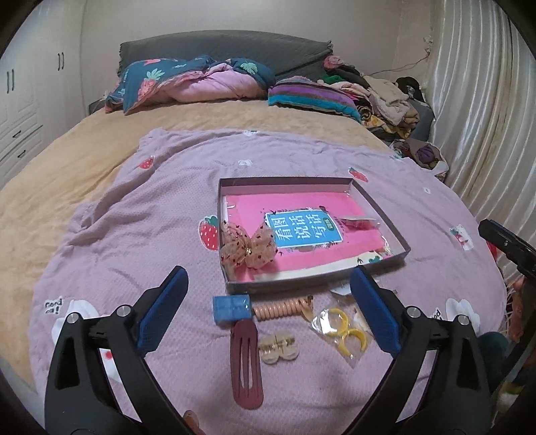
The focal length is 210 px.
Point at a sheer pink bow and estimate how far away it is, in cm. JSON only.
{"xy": [257, 251], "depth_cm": 25.7}
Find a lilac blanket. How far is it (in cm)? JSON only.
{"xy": [123, 242], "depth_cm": 28.0}
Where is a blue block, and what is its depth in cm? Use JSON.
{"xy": [229, 309], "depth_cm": 21.1}
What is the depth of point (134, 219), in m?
0.310
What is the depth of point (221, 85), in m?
1.064
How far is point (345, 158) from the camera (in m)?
0.606
